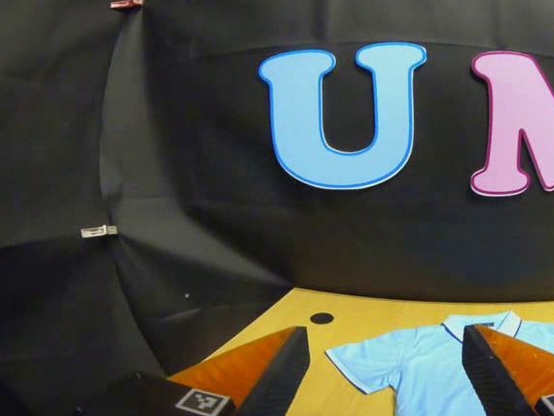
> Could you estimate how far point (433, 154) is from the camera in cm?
Around 50.3 cm
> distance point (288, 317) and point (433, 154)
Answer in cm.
Around 49.5 cm
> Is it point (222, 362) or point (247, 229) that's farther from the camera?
Point (247, 229)
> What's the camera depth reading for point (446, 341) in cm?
Around 48.9 cm
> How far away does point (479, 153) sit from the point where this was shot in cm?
Around 46.0 cm
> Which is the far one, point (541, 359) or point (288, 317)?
Point (288, 317)
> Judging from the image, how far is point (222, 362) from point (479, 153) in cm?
Around 54.5 cm
